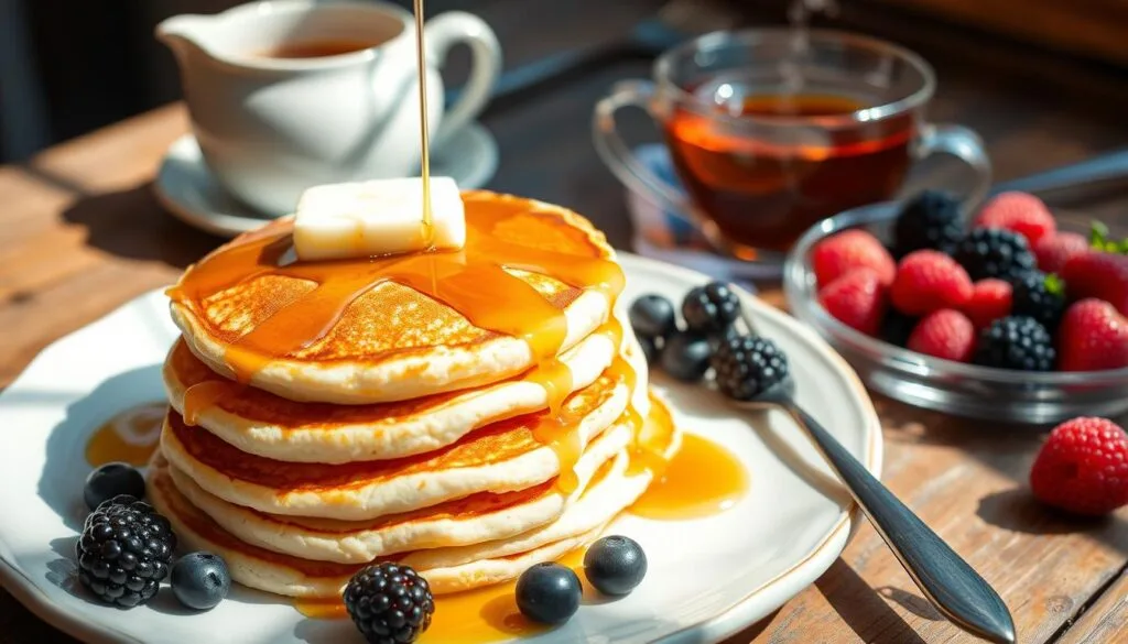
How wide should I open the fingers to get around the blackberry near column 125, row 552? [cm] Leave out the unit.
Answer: 2.2
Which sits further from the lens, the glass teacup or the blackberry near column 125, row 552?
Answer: glass teacup
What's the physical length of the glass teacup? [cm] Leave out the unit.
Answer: 12.6
